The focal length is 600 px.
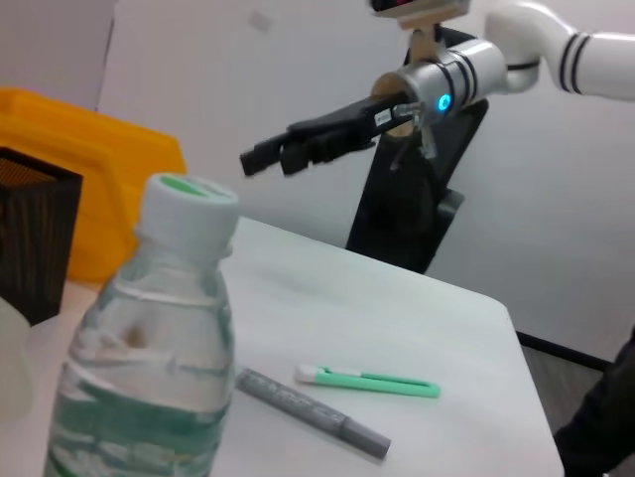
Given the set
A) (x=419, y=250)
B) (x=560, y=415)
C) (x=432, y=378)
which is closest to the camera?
(x=432, y=378)

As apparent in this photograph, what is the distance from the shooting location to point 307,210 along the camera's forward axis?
35.05 inches

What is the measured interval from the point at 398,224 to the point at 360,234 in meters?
0.145

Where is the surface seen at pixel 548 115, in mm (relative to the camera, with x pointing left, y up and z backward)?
(-978, 515, -2512)

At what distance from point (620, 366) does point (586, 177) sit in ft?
4.189

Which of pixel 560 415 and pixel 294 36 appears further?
pixel 560 415

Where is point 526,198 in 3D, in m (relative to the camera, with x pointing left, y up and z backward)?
(-0.929, 0.183, -2.621)

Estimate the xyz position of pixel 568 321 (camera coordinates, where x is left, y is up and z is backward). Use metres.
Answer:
(-1.168, -0.368, -2.769)

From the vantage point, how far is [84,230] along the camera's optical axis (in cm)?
50.3

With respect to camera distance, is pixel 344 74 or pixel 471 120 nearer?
pixel 344 74

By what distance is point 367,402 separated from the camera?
18.00 inches

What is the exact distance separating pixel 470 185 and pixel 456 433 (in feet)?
7.513

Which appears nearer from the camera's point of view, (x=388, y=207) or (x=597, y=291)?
(x=388, y=207)

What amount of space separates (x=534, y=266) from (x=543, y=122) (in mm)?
634

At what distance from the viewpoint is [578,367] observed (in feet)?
9.449

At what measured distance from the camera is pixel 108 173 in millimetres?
481

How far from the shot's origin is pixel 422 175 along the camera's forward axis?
2.238m

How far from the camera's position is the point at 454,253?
8.970 feet

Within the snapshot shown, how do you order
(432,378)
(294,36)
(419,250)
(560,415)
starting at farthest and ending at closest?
(560,415) > (419,250) > (294,36) > (432,378)

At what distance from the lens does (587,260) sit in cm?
267.2

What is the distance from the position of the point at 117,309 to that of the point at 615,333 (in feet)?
9.751

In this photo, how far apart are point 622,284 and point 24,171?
9.061 feet

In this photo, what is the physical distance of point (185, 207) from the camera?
0.180 m
